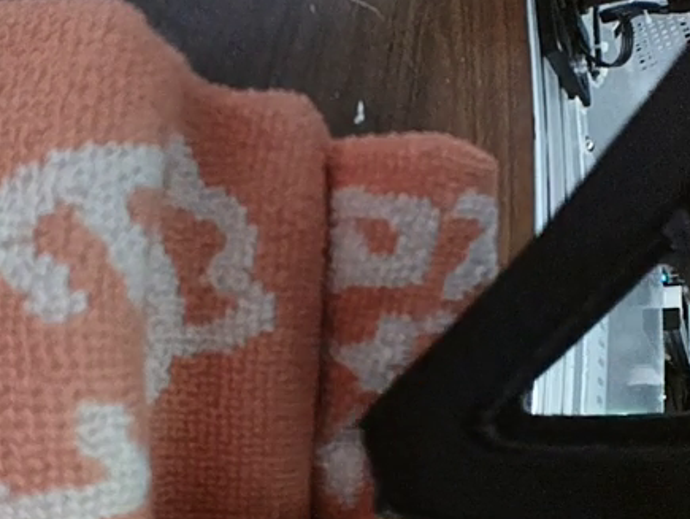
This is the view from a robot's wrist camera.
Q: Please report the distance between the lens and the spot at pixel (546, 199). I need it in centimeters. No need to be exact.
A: 23 centimeters
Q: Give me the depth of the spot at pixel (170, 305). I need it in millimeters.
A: 64 millimeters
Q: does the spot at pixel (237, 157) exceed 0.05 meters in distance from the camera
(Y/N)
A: Y
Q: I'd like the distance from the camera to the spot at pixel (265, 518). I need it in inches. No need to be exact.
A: 3 inches
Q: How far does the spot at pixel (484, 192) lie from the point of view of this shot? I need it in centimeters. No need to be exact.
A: 8 centimeters
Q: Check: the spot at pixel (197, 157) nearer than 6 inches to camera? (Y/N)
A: Y
